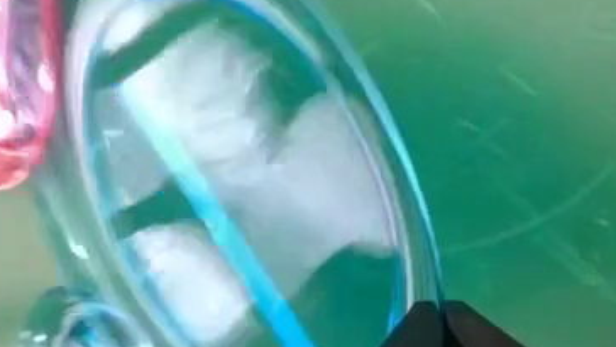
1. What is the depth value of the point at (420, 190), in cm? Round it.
About 17cm.
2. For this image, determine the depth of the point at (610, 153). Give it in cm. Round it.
Approximately 13cm.
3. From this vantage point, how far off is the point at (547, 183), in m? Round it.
Estimated at 0.14m.
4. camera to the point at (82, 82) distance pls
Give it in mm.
Maybe 270mm.
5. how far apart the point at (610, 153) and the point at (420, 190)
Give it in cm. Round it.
Roughly 6cm.
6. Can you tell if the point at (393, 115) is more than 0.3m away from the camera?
Nope
